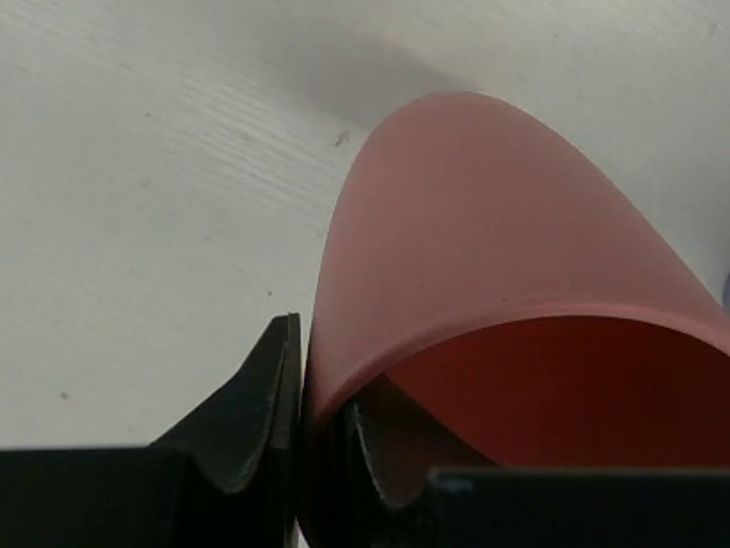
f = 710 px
Input: Which one's further back, the spot at (117, 167) or the spot at (677, 378)?
Output: The spot at (117, 167).
Input: What's the 3D distance the spot at (93, 416) to the spot at (677, 378)? [cm] No need to be exact. Spell it out.
Output: Twenty-four centimetres.
Input: How far do you reckon the spot at (117, 167) is from the spot at (186, 258)? [cm] No need to be exact. Spell it out.
Output: Four centimetres.
Input: Checking: how far is the spot at (186, 258) from my camera right now? [cm] No need to be exact. Spell it out.
Output: Twenty-six centimetres.
